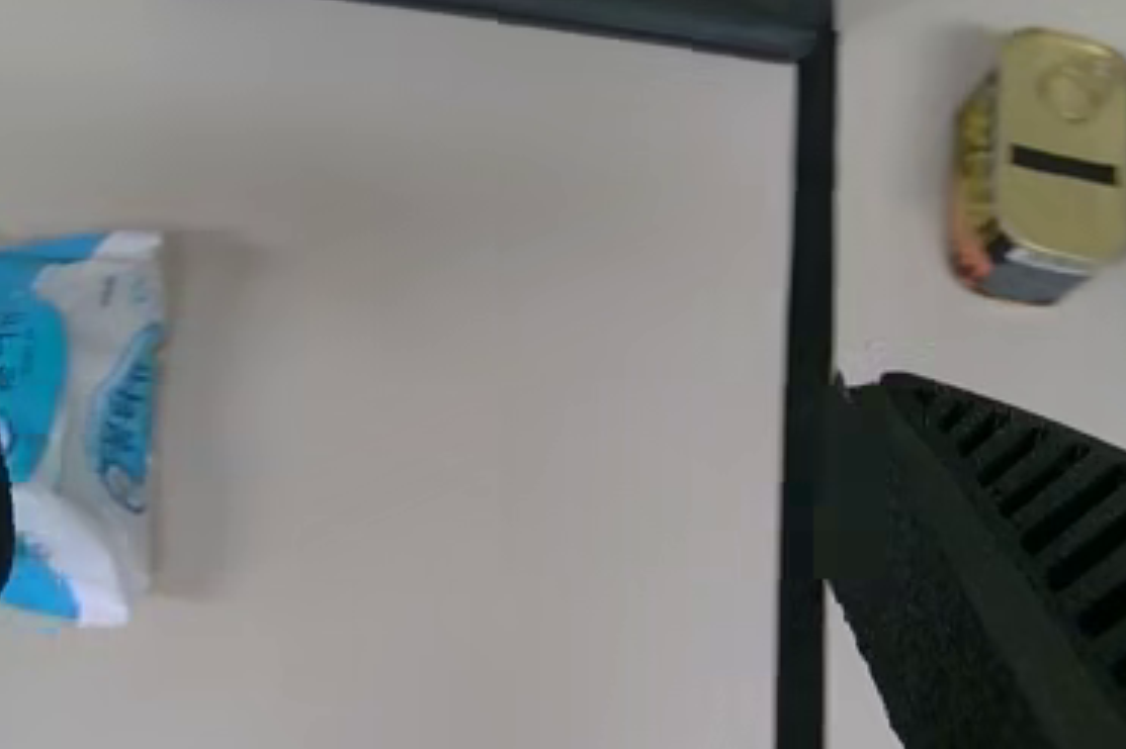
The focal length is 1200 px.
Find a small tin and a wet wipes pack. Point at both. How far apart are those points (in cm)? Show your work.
Small tin: pixel (1048, 131), depth ≈ 45.8 cm
Wet wipes pack: pixel (56, 322), depth ≈ 39.3 cm
Gap in the image plane ≈ 36.6 cm
Depth gap = 45.8 − 39.3 = 6.5 cm
Total distance = √(gap in the image plane² + depth gap²) = √(36.6² + 6.5²) = 37.2 cm
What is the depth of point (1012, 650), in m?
0.078
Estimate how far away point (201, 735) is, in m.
0.398
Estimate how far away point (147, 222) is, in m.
0.470
